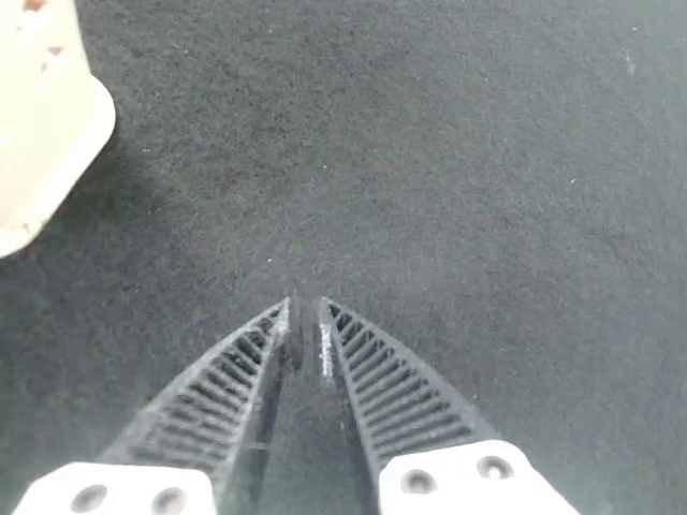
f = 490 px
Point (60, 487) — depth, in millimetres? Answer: 73 mm
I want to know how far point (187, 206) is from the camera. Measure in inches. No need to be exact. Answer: 7 in
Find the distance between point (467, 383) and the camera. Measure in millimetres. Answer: 178 mm
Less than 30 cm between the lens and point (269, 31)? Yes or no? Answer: yes
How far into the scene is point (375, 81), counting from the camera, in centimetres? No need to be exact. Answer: 21 cm
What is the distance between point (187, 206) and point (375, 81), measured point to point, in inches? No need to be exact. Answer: 4 in
